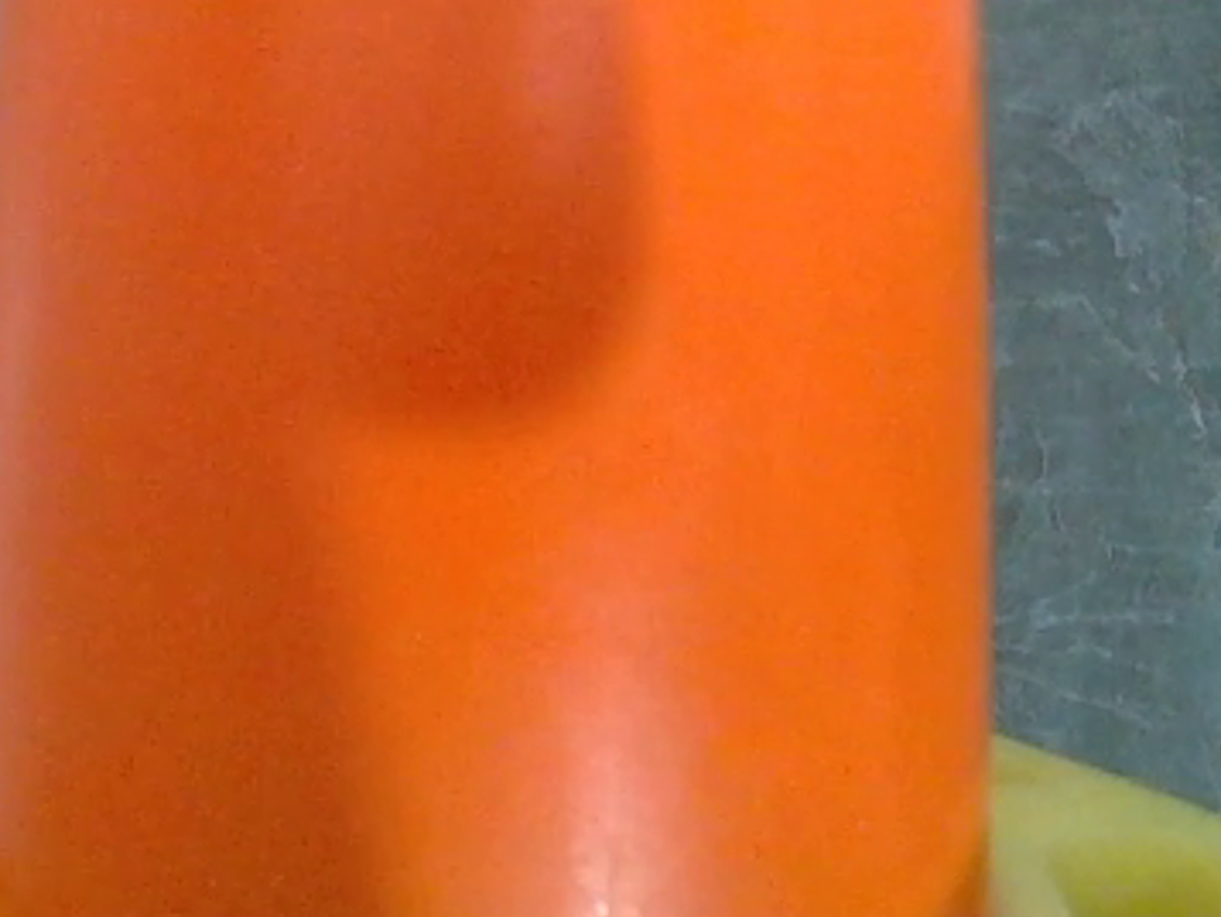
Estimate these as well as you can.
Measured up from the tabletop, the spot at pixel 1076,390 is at 0.000m.
